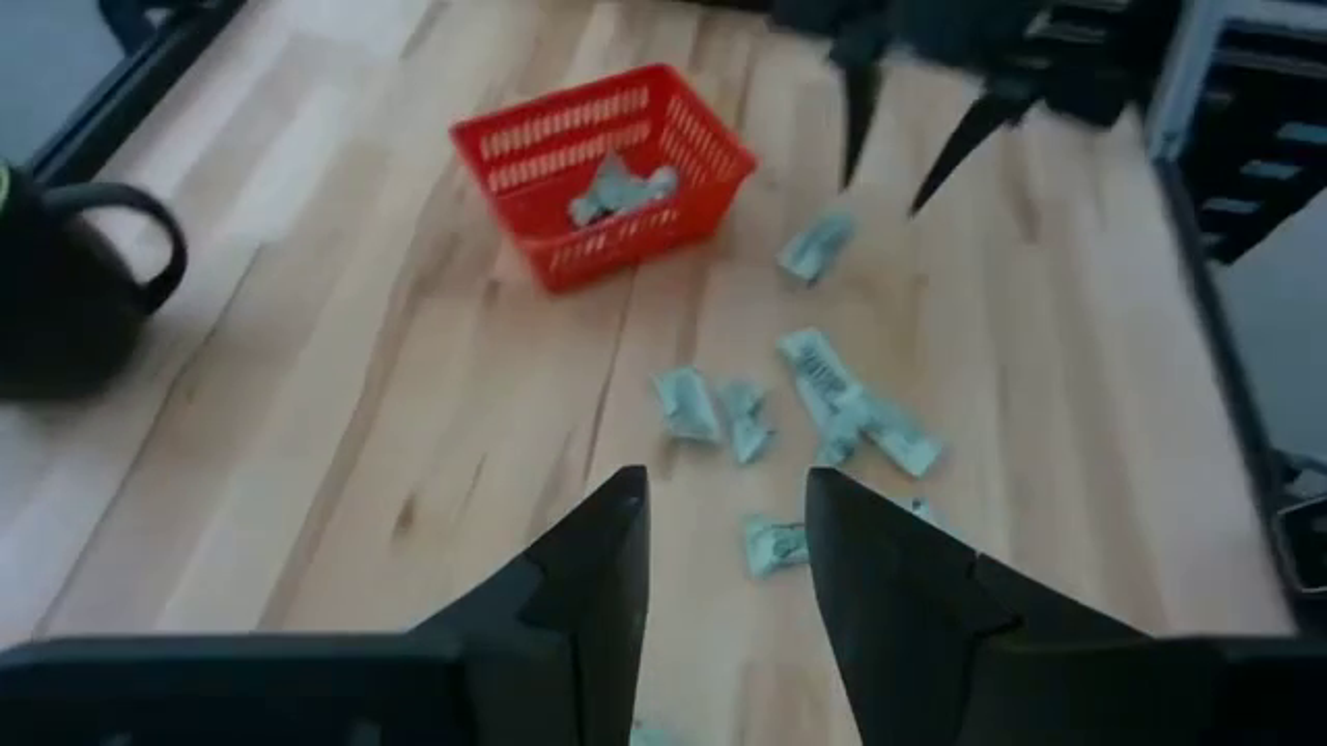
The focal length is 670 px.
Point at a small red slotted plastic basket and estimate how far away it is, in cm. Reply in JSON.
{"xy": [531, 148], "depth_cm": 42.9}
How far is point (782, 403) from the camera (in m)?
0.377
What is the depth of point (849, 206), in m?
0.457
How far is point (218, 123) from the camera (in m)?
0.461
